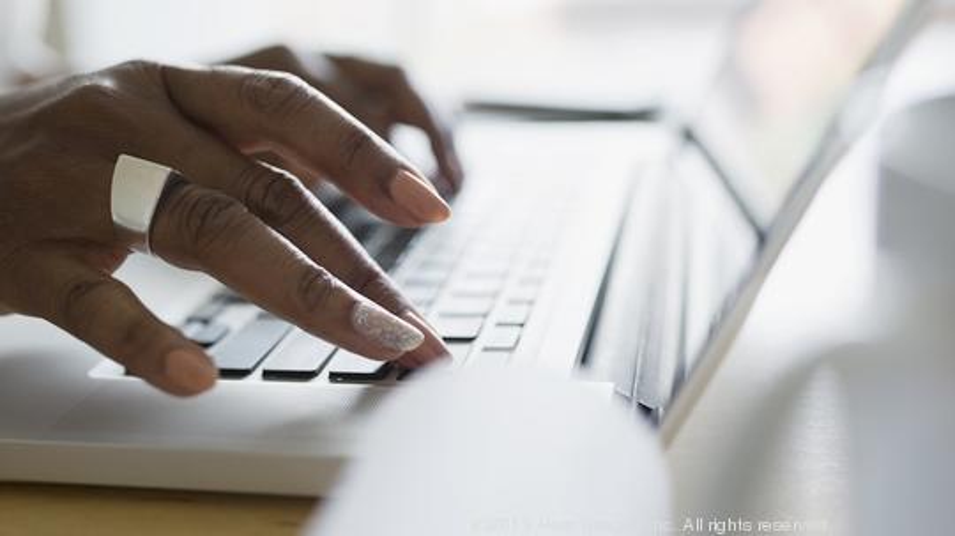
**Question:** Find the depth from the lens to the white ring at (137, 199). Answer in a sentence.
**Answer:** Along the camera's viewing axis, the white ring at (137, 199) is 37.4cm out.

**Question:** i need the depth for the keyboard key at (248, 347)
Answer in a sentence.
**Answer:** The estimated depth of the keyboard key at (248, 347) from the camera is 39.2cm.

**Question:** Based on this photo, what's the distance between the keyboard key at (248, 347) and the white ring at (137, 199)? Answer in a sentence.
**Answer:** The 3D distance between the keyboard key at (248, 347) and the white ring at (137, 199) comes to 4.1cm.

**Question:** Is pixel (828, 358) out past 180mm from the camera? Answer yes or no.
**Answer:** yes

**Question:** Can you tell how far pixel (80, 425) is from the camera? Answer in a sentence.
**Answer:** From the viewpoint of this photo, pixel (80, 425) is 35.3cm away.

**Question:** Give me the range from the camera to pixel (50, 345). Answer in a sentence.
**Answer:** From the lens, pixel (50, 345) is about 39.8cm away.

